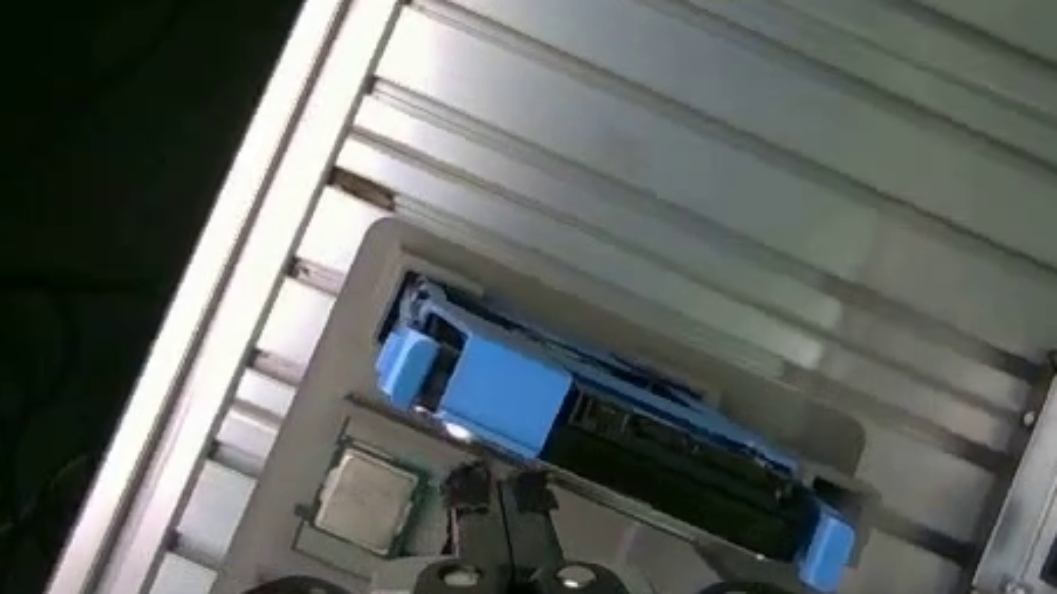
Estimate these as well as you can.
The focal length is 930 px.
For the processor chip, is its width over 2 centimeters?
yes
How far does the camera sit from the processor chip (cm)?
34.8 centimeters
